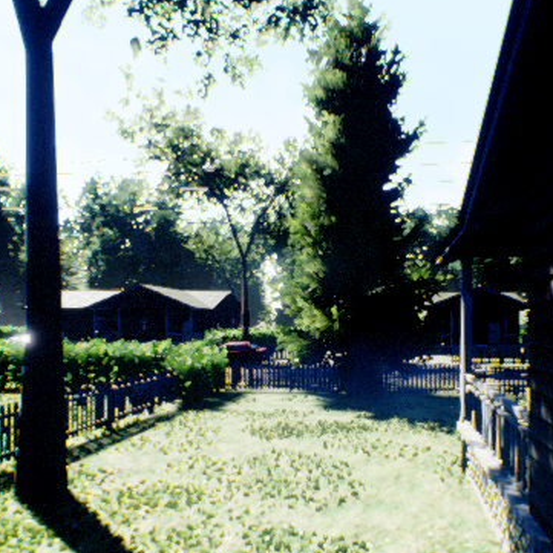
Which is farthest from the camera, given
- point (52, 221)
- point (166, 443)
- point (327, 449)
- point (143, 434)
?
point (143, 434)

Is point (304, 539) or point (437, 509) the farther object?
point (437, 509)

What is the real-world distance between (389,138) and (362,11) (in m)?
5.97

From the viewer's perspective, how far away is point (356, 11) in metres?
20.4

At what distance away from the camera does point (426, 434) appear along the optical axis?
1278 cm

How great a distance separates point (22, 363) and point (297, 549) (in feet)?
67.1

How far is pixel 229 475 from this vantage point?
964 cm

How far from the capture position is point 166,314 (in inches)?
1925

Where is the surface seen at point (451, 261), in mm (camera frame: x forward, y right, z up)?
(10471, 3850, 309)

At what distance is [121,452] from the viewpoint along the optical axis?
11649mm

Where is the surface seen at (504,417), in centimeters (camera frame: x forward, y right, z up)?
(623, 311, -192)

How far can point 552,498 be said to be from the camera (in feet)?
13.6

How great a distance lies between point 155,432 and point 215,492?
18.1ft

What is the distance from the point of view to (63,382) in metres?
9.30

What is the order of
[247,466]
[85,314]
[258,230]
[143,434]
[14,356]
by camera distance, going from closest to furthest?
[247,466], [143,434], [14,356], [258,230], [85,314]

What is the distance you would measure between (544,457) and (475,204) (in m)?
2.97

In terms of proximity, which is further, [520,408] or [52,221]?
[52,221]

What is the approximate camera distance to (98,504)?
8259mm

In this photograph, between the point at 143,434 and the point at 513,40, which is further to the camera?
the point at 143,434

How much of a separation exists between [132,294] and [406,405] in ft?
124

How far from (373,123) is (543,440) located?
16957 millimetres

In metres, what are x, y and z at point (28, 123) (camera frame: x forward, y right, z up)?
(9.67, -4.42, 2.70)

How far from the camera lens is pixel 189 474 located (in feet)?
32.5
